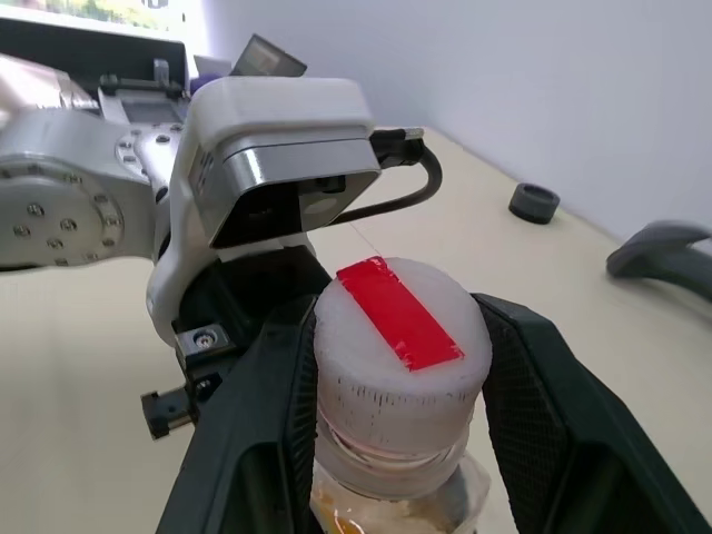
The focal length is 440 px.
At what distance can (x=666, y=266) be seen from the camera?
1.539ft

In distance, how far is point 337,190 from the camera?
116 millimetres

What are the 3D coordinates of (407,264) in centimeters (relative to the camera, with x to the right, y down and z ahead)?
(1.4, -0.1, 9.8)

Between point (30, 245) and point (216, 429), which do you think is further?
point (30, 245)

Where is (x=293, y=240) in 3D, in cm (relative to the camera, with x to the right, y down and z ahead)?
(-1.9, -1.0, 15.6)

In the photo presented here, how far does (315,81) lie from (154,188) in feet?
0.333

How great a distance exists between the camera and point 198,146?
0.102 metres

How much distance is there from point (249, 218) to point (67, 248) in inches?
4.66

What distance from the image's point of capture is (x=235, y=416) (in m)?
0.062

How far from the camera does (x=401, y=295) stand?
0.091 meters

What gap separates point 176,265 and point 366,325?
8.3 cm

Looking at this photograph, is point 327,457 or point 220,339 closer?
point 327,457

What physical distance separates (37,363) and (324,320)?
27.0 cm

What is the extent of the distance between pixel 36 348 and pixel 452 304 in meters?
0.296

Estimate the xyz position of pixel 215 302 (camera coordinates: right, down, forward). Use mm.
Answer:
(-42, 11, 139)

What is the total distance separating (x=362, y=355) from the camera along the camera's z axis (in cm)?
8.0

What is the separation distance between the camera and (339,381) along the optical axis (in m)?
0.080

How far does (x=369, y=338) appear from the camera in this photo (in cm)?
8.3

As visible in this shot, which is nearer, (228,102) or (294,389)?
(294,389)

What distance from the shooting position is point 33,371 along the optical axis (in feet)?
0.884

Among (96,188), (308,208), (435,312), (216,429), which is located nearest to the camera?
(216,429)

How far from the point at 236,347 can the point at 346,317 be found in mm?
53

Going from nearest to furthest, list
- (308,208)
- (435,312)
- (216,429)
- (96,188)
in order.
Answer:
(216,429) → (435,312) → (308,208) → (96,188)
